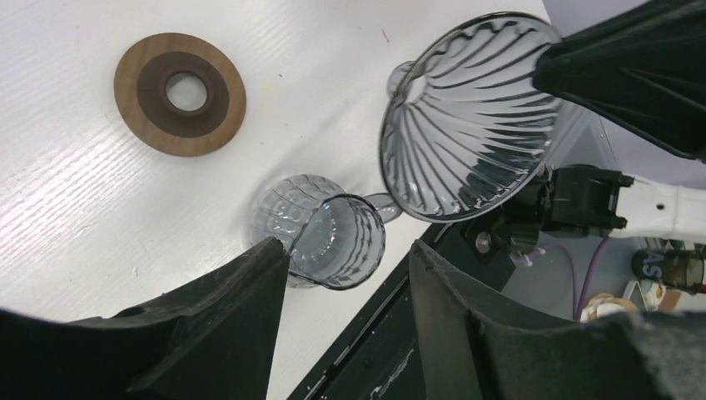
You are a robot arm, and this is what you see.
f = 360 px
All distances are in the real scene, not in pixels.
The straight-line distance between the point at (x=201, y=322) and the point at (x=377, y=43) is 16 inches.
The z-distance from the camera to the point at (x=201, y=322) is 3 inches.
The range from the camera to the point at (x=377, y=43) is 16 inches.
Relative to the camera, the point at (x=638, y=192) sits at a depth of 15 inches.
